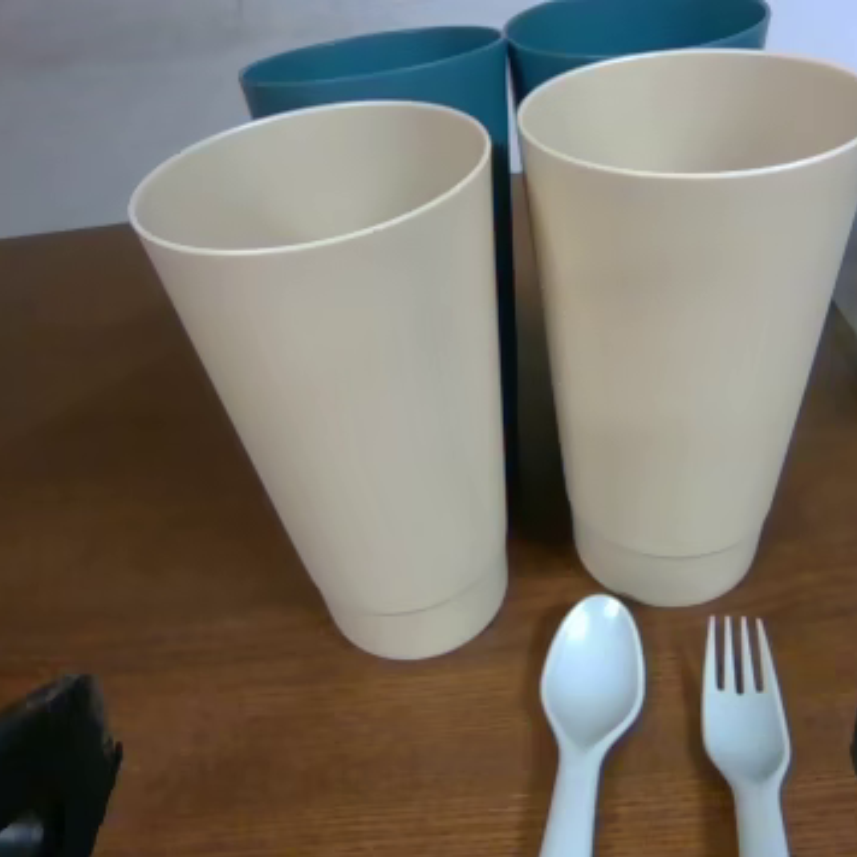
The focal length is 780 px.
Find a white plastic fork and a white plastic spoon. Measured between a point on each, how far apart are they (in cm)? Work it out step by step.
White plastic fork: pixel (742, 701), depth ≈ 24.7 cm
White plastic spoon: pixel (593, 672), depth ≈ 25.7 cm
Difference across the image ≈ 4.7 cm
Depth difference = 25.7 − 24.7 = 1.0 cm
Distance = √(difference across the image² + depth difference²) = √(4.7² + 1.0²) = 4.8 cm
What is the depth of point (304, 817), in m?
0.239
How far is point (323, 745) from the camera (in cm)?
25.6
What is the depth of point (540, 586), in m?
0.296
